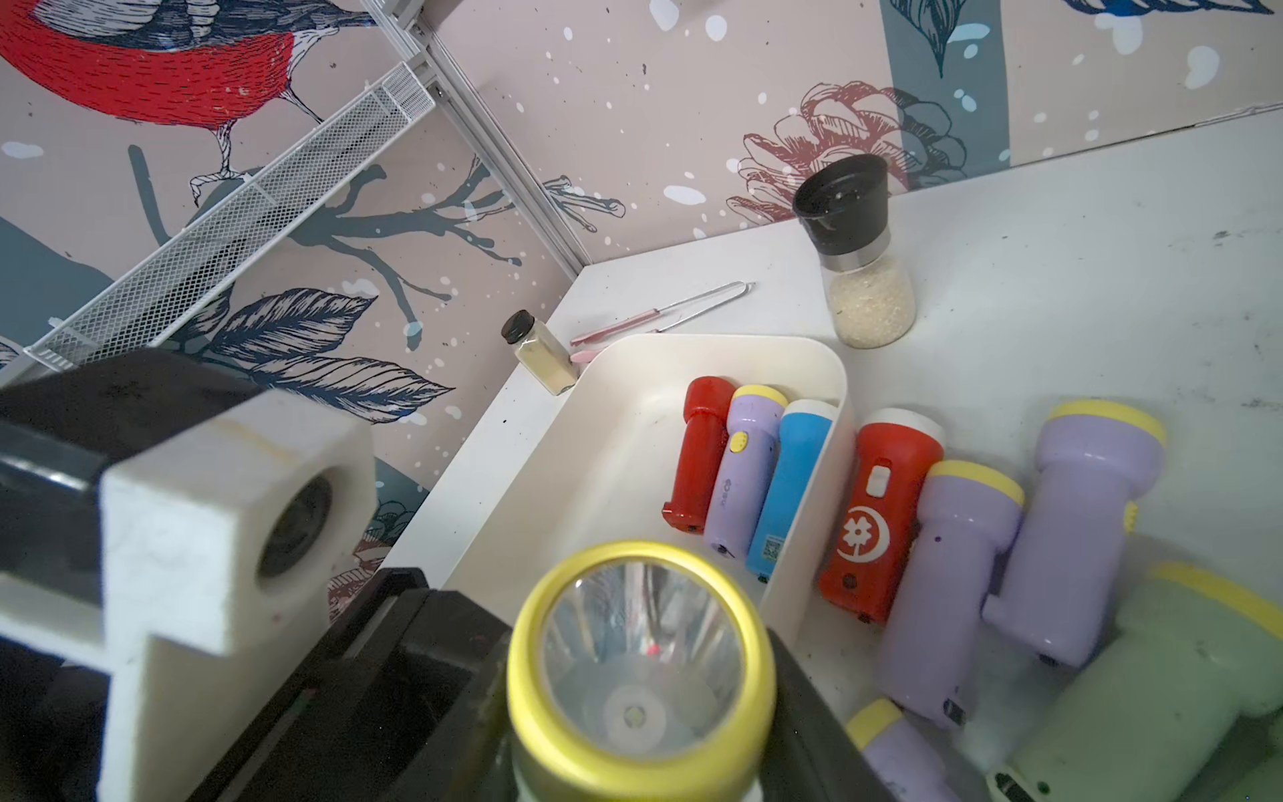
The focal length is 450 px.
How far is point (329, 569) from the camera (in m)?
0.087
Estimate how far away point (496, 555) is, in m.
0.388
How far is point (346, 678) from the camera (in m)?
0.114
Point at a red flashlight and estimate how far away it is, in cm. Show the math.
Position in the image: (902, 438)
Endpoints: (844, 608), (911, 412)
Span in pixels = √((911 − 844)² + (608 − 412)²) = 207 px
Real span ≈ 11.6 cm
Depth = focal length × real span ÷ span in pixels = 450 × 11.6 ÷ 207 = 25.2 cm
